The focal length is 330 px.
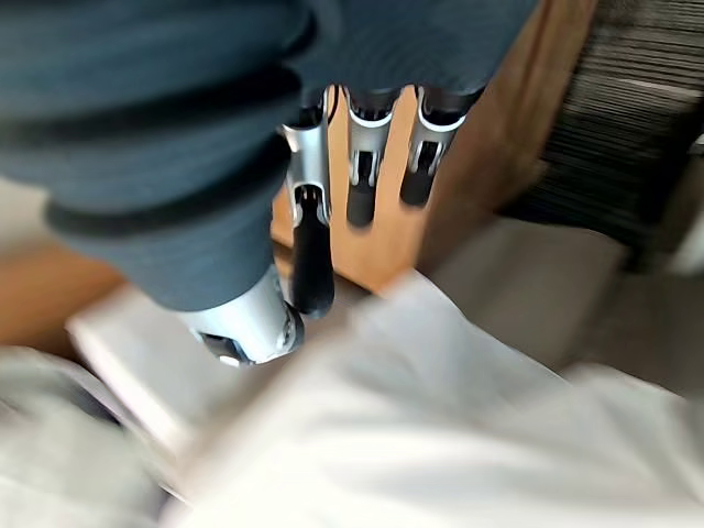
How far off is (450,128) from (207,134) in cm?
10.7

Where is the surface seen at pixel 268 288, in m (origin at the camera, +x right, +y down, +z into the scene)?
(-0.017, 0.003, 0.075)

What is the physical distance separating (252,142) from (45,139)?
0.02 meters

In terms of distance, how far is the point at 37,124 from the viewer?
0.04 meters

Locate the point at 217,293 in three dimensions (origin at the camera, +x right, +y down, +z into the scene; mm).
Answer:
(-24, 3, 62)

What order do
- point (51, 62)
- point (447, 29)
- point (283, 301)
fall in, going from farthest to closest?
point (283, 301) > point (447, 29) > point (51, 62)

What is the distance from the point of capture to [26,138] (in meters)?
0.04

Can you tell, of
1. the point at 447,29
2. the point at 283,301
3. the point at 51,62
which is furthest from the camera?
the point at 283,301

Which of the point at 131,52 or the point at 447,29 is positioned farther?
the point at 447,29

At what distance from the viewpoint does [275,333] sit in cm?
8.4

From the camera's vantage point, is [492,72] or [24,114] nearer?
[24,114]

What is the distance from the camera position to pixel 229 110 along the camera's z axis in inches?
1.67

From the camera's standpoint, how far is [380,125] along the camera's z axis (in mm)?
131

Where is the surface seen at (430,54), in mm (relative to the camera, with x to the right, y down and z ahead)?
(16, -40, 60)

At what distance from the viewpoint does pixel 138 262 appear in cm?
5.0

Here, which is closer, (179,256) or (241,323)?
(179,256)

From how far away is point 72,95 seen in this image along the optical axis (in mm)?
35

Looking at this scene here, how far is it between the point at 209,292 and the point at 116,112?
0.03m

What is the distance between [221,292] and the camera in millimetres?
63

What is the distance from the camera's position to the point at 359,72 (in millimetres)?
60
